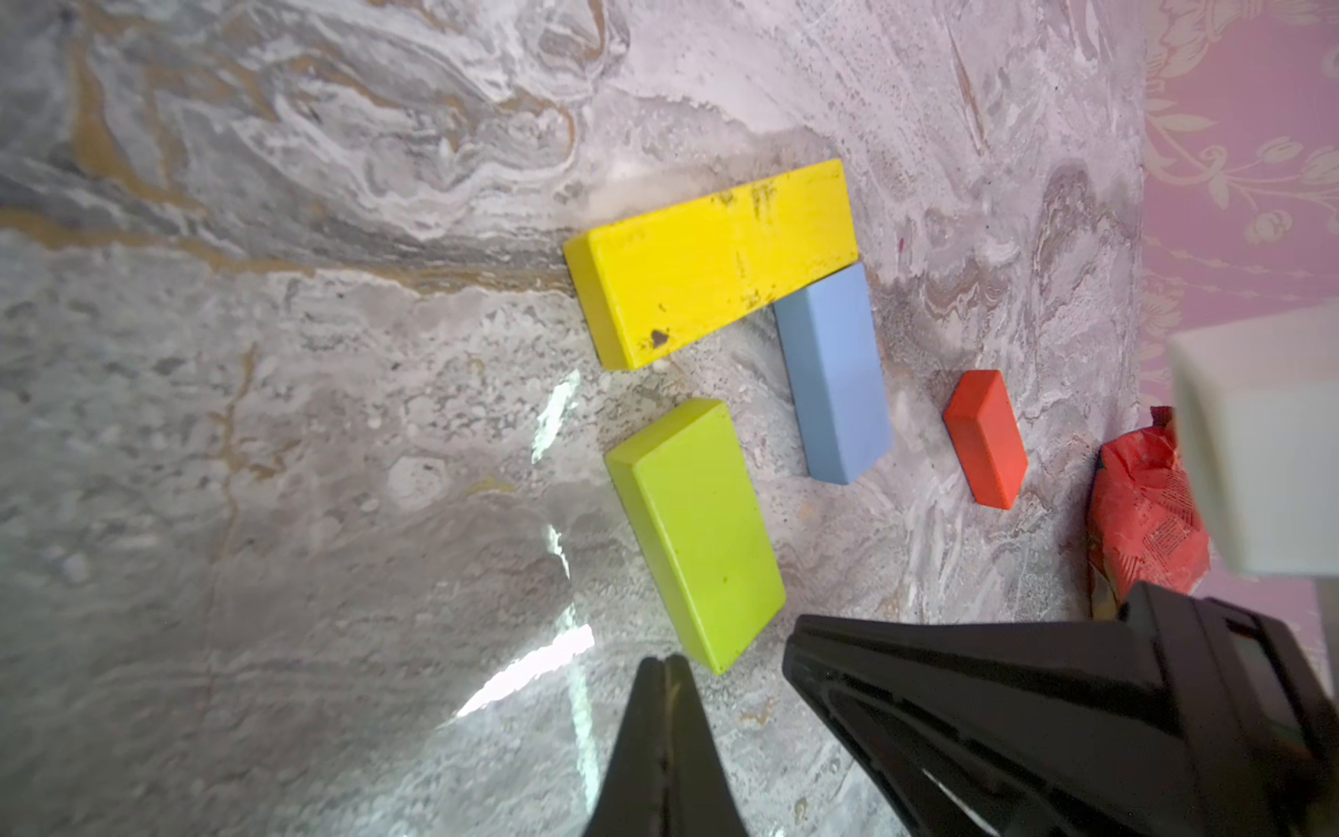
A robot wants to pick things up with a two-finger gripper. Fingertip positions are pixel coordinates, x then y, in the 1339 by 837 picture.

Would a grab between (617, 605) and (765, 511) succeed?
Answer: Yes

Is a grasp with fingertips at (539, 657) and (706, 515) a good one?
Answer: No

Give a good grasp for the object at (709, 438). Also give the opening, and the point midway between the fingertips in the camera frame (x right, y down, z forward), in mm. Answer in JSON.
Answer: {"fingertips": [[614, 595], [755, 476]], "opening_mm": 53, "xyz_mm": [8, 30, 127]}

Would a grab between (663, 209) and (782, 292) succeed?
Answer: No

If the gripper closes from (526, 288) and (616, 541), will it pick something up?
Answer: No

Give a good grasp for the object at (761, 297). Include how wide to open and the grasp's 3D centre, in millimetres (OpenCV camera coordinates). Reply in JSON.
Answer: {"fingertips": [[750, 133], [752, 357]], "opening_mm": 59, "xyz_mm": [25, -44, 134]}

